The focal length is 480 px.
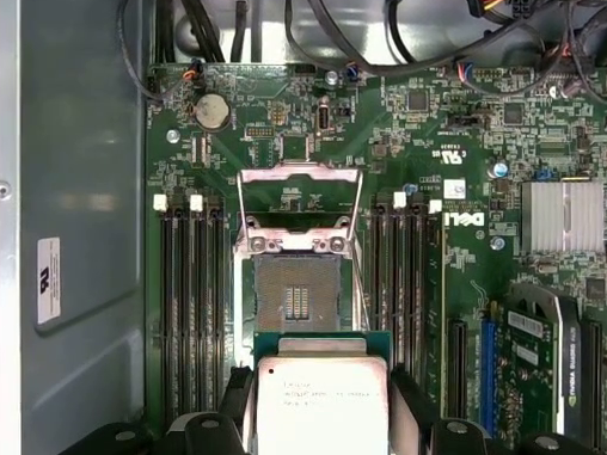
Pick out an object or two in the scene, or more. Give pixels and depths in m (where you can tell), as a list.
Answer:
- motherboard (451, 115): 0.284 m
- cpu cover (302, 173)

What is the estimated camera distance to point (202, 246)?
0.913 feet

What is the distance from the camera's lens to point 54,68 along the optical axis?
0.518 ft

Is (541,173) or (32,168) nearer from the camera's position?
(32,168)

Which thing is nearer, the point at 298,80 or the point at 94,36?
the point at 94,36

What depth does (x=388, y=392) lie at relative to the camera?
0.483 ft

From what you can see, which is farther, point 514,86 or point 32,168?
point 514,86

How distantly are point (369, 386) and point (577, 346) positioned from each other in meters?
0.13

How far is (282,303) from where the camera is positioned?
28.1 cm

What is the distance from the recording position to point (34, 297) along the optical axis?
159 millimetres

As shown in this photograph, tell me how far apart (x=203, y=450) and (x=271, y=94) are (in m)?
0.22

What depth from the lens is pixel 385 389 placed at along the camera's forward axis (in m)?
0.15

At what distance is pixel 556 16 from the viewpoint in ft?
0.93

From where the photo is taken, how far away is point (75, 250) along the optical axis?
19.1 cm

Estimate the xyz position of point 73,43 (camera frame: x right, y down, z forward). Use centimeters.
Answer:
(-8.7, -7.0, 17.5)

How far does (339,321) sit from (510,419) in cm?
10.6

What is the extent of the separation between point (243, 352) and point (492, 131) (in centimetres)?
20.0

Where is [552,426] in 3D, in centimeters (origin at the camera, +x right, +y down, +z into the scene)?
(11.5, 9.2, 22.0)
